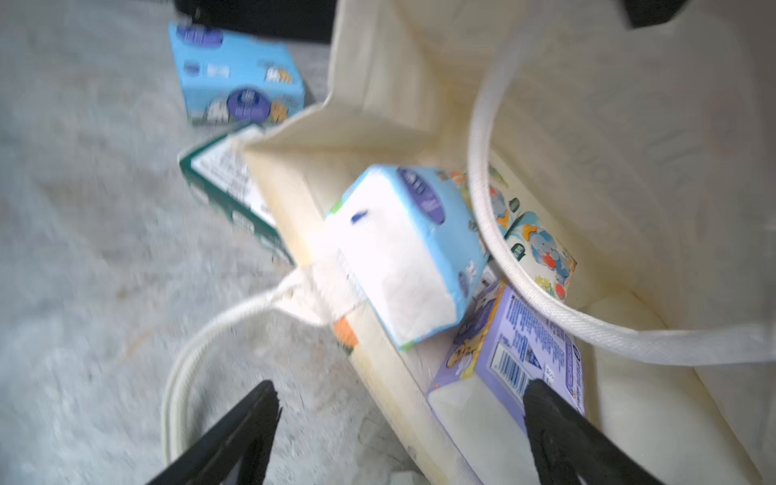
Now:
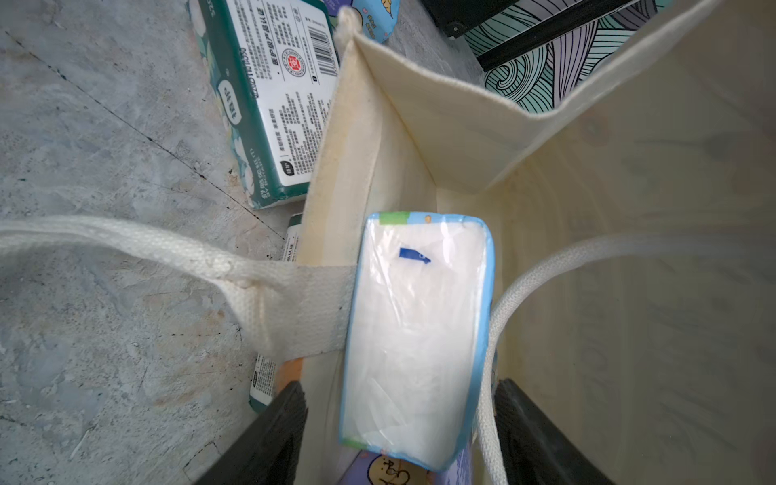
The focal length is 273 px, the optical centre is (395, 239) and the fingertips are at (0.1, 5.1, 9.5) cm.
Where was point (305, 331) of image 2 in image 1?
[333, 300]
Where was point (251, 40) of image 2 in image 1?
[227, 180]
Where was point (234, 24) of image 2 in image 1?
[214, 181]
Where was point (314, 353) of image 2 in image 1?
[349, 309]
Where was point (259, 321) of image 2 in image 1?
[302, 313]
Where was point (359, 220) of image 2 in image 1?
[318, 224]
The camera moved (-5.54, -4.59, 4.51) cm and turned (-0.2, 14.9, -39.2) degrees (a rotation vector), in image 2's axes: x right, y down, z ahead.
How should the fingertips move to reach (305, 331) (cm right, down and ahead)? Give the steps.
In image 1: (333, 300)
Lens distortion: small
With the camera's turn undone = (333, 300) rotated by (0.2, -14.9, 39.2) degrees = (229, 222)
Disparity in y = 222 - 331 = -109 px
Pixels from centre = 222 - 239 = -17 px
Depth = (focal length · move down - pixels from centre · move ahead) / disparity = (273 · (-4.59) - (-17) · 4.51) / (-109) = (-1253.07 - (-76.67)) / (-109) = -1176.4 / (-109) = 10.8 cm
Right of the camera ≈ -3.5 cm
Down from the camera ≈ 3.4 cm
From the fingertips = (right, down, depth) - fingertips = (-3.5, 3.4, 10.8) - (0.1, 5.1, 9.5) = (-3.6, -1.7, 1.3) cm
Would closing now pinch that exact spot? no
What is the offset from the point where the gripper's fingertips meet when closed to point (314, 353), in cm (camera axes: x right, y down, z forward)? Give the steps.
In image 1: (349, 309)
Lens distortion: small
With the camera's turn undone = (349, 309) rotated by (0.2, -14.9, 39.2) degrees = (238, 241)
Disparity in y = 241 - 353 = -112 px
Pixels from centre = 241 - 239 = 2 px
Depth = (focal length · move down - pixels from centre · move ahead) / disparity = (273 · (-4.59) - 2 · 4.51) / (-112) = (-1253.07 - 9.02) / (-112) = -1262.09 / (-112) = 11.3 cm
Right of the camera ≈ -3.3 cm
Down from the camera ≈ 4.3 cm
From the fingertips = (right, down, depth) - fingertips = (-3.3, 4.3, 11.3) - (0.1, 5.1, 9.5) = (-3.4, -0.8, 1.8) cm
Would closing now pinch that exact spot? no
